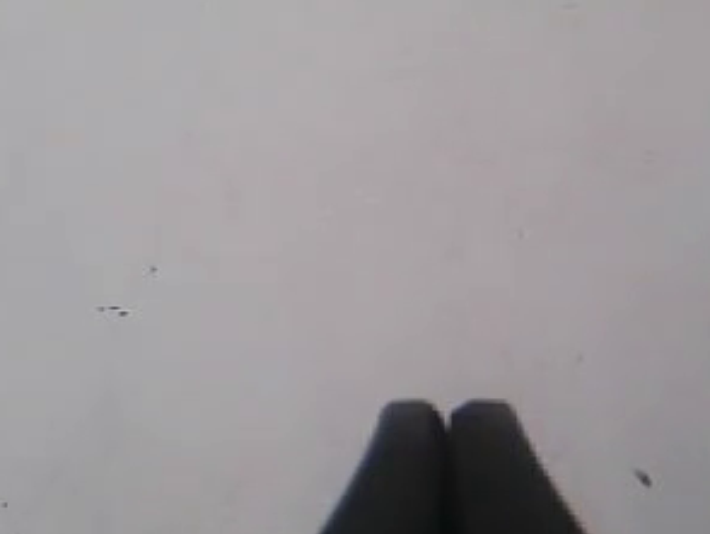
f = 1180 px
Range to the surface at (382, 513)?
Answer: Around 0.095 metres.
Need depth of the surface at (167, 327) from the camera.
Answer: It's roughly 0.348 metres from the lens.
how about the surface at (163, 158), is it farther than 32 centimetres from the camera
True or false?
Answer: True.
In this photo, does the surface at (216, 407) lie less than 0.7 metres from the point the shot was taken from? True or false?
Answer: True.
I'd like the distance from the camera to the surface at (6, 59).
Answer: Approximately 0.463 metres.
